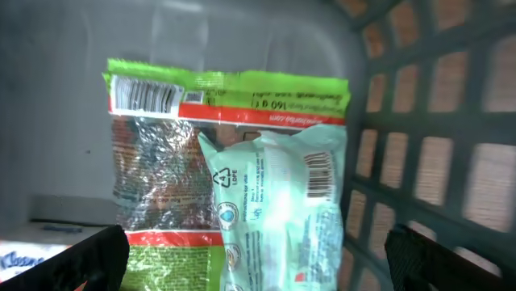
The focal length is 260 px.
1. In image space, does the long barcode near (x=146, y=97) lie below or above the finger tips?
Above.
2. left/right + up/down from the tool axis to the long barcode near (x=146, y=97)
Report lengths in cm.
6.4 centimetres to the left and 3.1 centimetres up.
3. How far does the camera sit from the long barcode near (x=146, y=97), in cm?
Approximately 15.1 centimetres.
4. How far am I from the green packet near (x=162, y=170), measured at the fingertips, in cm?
Approximately 8.4 centimetres.
